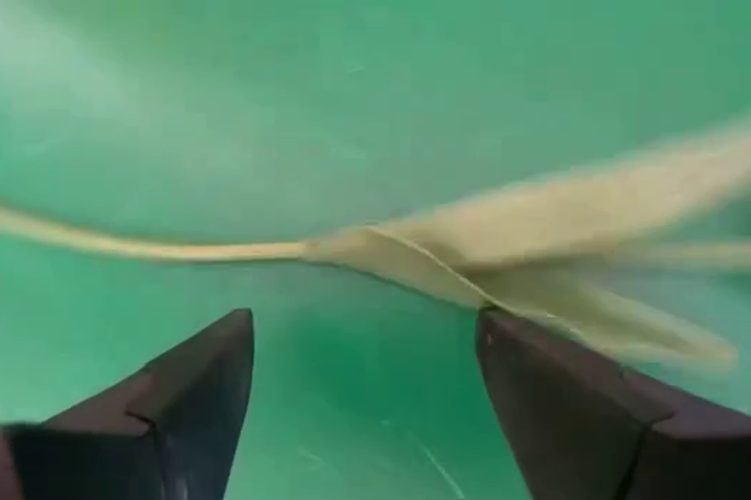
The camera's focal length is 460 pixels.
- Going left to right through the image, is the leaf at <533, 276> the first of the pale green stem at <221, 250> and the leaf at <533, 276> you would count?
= no
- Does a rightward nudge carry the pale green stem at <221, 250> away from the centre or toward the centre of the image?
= toward the centre
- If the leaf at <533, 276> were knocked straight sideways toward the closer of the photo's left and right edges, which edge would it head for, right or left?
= right
